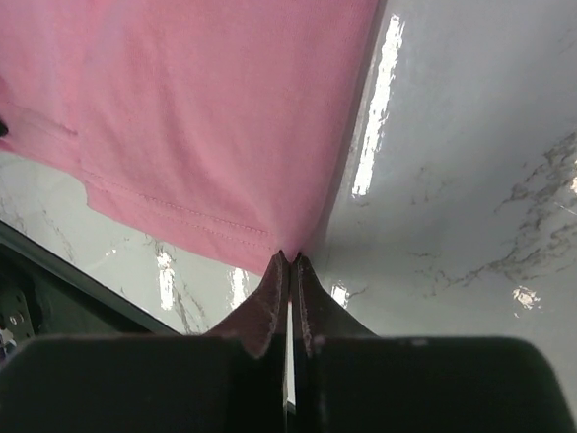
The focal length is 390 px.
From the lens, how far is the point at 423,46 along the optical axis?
0.103 metres

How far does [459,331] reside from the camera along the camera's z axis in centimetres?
12.8

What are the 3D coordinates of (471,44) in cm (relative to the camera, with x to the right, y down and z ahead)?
(4.7, -4.4, 9.7)

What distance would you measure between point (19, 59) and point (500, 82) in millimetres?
232

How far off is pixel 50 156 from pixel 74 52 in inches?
2.73

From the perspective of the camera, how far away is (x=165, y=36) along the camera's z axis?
0.144 meters

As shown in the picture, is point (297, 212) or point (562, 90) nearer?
point (562, 90)

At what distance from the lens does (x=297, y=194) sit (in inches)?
5.46

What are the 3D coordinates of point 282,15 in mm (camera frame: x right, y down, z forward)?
(-2, -62, 118)

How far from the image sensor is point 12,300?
1.019 ft

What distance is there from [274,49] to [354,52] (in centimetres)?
2.8

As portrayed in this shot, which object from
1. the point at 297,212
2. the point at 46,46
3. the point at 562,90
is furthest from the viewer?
the point at 46,46

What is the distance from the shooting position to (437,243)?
0.121 m

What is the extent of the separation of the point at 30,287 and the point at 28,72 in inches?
6.81

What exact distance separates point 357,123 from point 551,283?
0.073 metres

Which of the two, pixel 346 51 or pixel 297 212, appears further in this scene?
pixel 297 212

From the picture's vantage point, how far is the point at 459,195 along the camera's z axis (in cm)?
11.2

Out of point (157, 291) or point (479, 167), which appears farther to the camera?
point (157, 291)

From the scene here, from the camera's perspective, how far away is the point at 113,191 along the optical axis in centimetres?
19.5

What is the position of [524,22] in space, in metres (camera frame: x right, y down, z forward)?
(0.056, -0.047, 0.089)

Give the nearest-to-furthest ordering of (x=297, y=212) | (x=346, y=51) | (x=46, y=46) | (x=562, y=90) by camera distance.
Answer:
(x=562, y=90) → (x=346, y=51) → (x=297, y=212) → (x=46, y=46)

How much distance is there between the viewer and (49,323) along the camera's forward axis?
1.018ft
